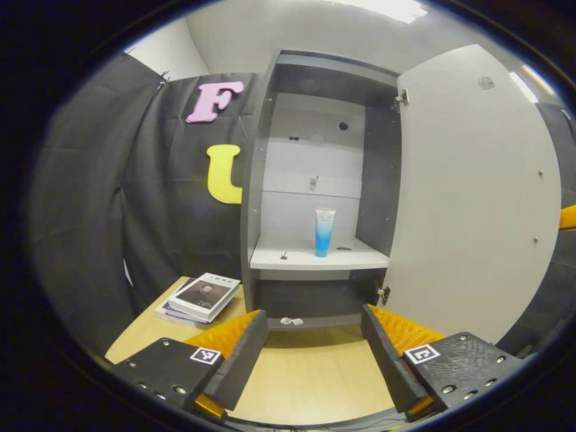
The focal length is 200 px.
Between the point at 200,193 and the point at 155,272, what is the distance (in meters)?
0.576

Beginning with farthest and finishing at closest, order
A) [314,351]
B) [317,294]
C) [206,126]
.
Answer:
[206,126], [317,294], [314,351]

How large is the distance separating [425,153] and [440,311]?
1.212 ft

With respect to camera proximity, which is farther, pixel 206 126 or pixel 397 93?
pixel 206 126

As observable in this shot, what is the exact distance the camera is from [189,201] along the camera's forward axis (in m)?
0.852

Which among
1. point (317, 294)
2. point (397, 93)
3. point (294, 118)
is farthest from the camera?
point (294, 118)

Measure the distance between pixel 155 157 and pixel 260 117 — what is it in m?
0.800

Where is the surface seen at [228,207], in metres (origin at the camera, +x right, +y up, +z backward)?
(-0.284, 0.044, -0.877)

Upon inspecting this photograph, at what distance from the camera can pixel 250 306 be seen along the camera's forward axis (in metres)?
0.420

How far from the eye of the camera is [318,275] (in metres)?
0.684

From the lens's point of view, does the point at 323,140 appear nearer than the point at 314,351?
No

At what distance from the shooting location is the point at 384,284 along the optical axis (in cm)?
43.4

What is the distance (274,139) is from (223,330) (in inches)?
27.28

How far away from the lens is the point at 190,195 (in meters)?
0.851

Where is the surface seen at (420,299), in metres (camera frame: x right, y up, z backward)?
(0.266, -0.198, -0.287)

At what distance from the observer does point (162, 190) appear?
82.4 cm

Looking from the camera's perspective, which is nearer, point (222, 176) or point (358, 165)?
point (358, 165)

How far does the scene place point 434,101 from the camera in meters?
0.246

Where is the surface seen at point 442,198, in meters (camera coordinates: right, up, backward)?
(0.282, 0.038, -0.268)

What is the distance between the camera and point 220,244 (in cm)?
88.8

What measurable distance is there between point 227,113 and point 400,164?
0.896m

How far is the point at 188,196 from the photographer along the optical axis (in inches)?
33.45

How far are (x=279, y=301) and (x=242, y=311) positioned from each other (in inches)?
9.16
